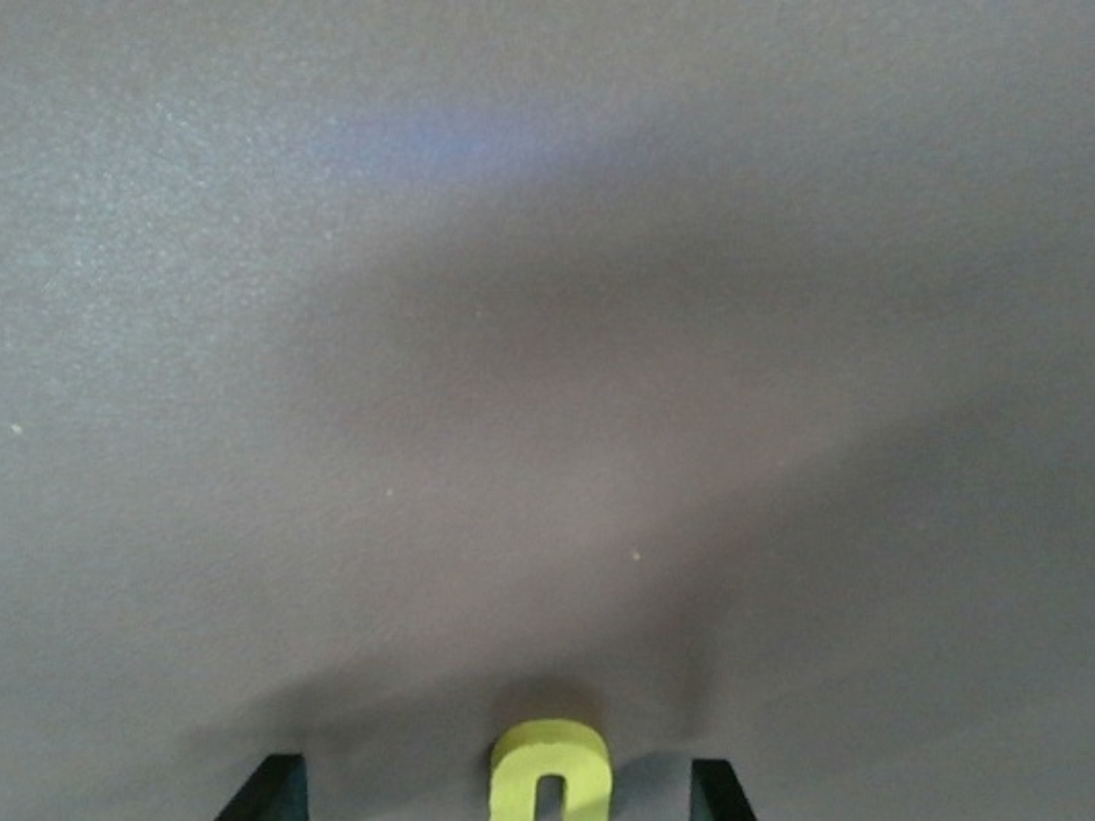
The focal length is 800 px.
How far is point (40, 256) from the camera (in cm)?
12.7
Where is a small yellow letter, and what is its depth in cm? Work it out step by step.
Location: (545, 747)
Edge pixels: (492, 782), (612, 785)
Span in the image = √((612 - 492)² + (785 - 782)²) = 120 px
Physical span ≈ 2.2 cm
Distance = focal length × physical span / span in the image = 800 × 2.2 / 120 = 14.7 cm
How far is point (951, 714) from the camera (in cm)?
15.8
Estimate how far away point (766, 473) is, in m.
0.142
